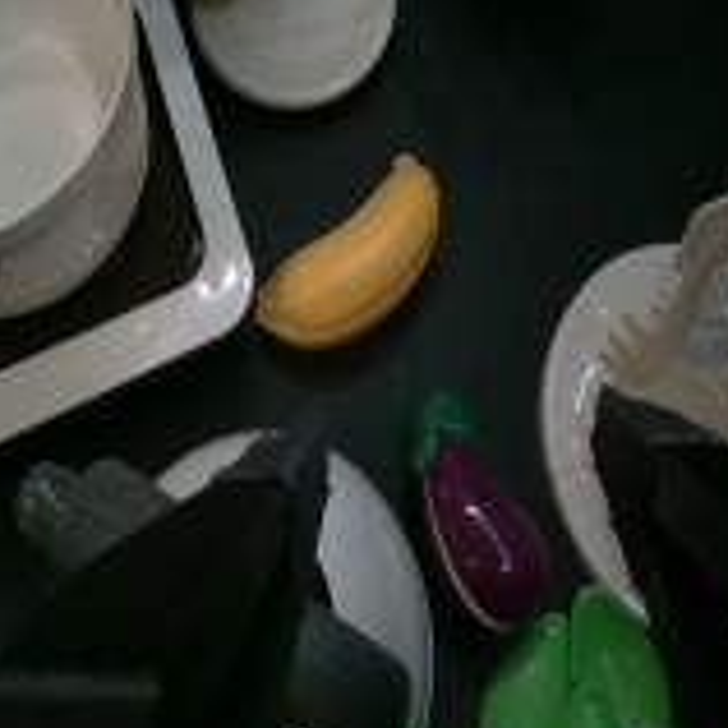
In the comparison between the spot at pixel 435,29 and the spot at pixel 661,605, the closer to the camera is the spot at pixel 661,605.
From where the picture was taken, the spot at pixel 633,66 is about 385 mm away.
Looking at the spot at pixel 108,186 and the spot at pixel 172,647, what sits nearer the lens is the spot at pixel 172,647.
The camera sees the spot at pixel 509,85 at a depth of 376 mm.
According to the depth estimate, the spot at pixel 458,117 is 368 mm from the camera.
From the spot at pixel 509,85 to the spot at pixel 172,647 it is 341 mm.
